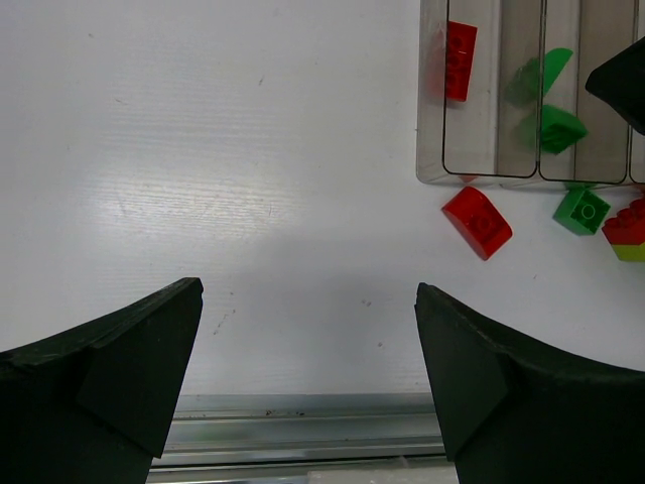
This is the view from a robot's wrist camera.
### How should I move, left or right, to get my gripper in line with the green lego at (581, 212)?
right

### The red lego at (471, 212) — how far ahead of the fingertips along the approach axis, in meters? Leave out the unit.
0.157

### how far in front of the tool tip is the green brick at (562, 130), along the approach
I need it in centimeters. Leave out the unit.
20.9

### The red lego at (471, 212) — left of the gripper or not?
no

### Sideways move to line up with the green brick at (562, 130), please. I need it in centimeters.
21.0 to the right

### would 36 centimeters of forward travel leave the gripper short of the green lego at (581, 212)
no

